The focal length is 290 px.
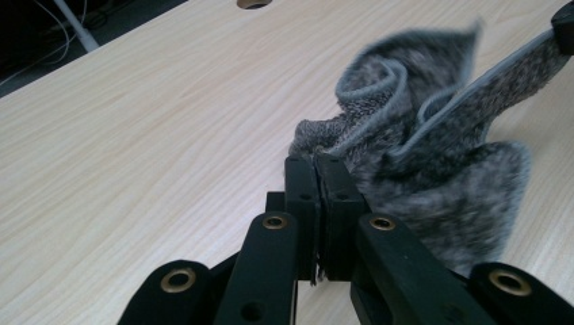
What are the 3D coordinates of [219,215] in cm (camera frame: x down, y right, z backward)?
(3.8, -4.6, -20.6)

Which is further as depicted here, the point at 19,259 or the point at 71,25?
the point at 71,25

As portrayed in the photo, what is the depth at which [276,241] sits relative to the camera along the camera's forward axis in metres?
0.066

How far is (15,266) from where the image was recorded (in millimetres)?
202

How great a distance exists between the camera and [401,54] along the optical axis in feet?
0.546

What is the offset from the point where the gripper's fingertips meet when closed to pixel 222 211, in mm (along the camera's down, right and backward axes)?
(29, -55, -95)

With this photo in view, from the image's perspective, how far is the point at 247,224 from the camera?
0.200 metres

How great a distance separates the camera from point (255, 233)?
68mm

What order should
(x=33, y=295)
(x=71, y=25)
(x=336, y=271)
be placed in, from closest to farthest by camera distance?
(x=336, y=271) < (x=33, y=295) < (x=71, y=25)

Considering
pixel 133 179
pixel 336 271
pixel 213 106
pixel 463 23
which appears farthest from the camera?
pixel 463 23

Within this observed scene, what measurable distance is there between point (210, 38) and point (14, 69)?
6.126 feet

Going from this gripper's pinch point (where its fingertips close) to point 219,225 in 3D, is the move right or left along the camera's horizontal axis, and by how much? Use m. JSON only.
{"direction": "left", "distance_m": 0.056}

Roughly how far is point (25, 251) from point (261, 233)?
232mm

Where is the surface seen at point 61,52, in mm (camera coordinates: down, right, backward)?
(-609, -1242, -1610)

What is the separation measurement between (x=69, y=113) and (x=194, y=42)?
0.151m

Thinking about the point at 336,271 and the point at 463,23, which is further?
the point at 463,23

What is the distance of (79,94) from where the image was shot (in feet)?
1.017

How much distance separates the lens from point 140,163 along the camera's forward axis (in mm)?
242

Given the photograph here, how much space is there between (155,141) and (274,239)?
221mm

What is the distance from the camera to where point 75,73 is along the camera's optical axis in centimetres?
33.4

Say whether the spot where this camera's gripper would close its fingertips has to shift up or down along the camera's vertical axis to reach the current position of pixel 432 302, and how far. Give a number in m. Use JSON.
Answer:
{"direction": "down", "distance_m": 0.017}

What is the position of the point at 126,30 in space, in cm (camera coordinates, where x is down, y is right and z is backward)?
(-76.0, -91.9, -167.9)

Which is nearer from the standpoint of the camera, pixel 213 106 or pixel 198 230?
pixel 198 230

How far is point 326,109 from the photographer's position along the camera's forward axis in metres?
0.254

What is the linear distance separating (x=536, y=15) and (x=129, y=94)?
42.6cm

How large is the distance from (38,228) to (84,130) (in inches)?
3.83

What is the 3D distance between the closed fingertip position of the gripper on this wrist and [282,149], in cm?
12.3
